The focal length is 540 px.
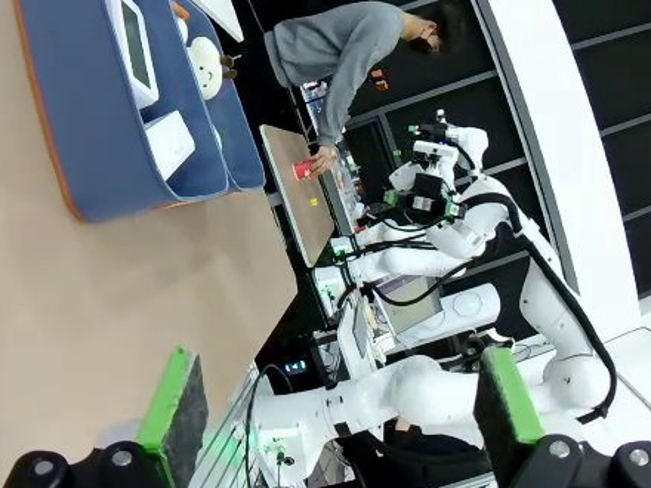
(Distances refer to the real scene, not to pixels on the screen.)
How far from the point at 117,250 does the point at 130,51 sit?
211 millimetres

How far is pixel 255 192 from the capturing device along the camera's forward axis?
42.46 inches

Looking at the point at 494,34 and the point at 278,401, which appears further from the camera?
the point at 494,34

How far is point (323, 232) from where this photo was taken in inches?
100.70

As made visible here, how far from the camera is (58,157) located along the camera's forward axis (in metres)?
0.421

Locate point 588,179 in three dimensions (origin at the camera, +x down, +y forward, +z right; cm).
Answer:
(-51.0, 404.0, 216.6)

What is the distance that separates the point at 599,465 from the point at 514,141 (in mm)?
4622

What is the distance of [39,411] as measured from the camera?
0.312 m

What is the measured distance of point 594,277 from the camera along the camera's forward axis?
414.1 cm

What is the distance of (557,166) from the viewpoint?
4.057m

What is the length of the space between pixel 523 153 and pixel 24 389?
4539 millimetres

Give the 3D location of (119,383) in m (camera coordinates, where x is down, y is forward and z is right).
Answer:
(0.119, 0.419, -0.173)

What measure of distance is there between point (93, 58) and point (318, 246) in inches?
76.47

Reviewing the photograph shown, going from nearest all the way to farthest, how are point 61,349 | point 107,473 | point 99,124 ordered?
1. point 107,473
2. point 61,349
3. point 99,124

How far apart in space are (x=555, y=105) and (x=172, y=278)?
4127 mm

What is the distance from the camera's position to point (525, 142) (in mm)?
4238

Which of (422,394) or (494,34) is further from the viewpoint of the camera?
(494,34)

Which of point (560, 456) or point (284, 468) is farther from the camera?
point (284, 468)

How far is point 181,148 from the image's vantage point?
0.528 m

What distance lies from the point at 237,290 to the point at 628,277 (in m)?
4.290

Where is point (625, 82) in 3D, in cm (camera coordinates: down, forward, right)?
(-133.7, 389.8, 253.9)

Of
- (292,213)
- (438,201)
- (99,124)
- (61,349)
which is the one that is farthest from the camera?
(292,213)

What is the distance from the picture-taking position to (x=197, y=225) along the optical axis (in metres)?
0.717
